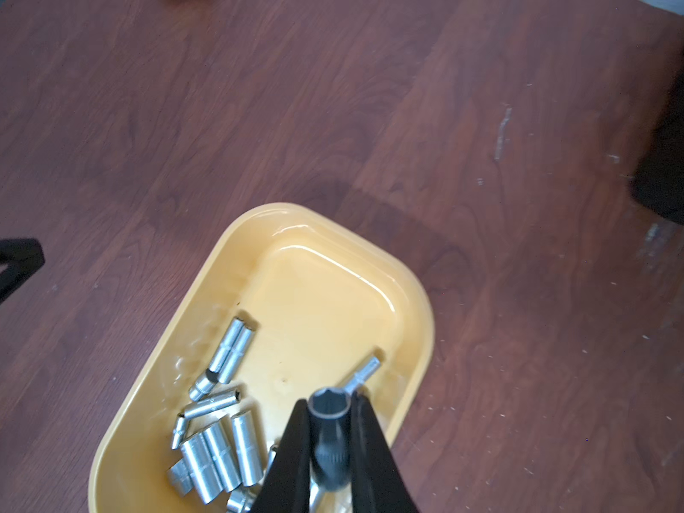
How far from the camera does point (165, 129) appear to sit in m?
0.297

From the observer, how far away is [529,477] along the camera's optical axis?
224 mm

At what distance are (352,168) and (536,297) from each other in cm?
19.2

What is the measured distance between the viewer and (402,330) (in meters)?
0.241

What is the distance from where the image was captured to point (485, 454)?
0.228m

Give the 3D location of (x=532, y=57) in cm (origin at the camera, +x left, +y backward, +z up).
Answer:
(-18.6, -28.1, 18.1)

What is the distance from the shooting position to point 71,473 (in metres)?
0.252

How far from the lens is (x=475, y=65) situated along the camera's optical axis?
0.284m

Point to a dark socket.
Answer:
(328, 439)

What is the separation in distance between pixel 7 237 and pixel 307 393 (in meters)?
0.345

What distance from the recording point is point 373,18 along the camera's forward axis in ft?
0.989

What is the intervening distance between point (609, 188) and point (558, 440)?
20.0 centimetres

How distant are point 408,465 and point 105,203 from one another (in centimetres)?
36.3

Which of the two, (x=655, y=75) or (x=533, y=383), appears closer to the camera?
(x=533, y=383)

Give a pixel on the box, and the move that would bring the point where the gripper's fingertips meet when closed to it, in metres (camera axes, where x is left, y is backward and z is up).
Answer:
(328, 289), offset (0.011, -0.160, 0.022)

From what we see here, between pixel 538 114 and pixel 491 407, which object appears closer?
pixel 491 407

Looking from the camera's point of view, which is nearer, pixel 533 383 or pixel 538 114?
pixel 533 383

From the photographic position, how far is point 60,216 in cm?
28.9

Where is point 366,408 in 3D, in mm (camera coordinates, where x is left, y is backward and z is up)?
(-7, -87, -42)
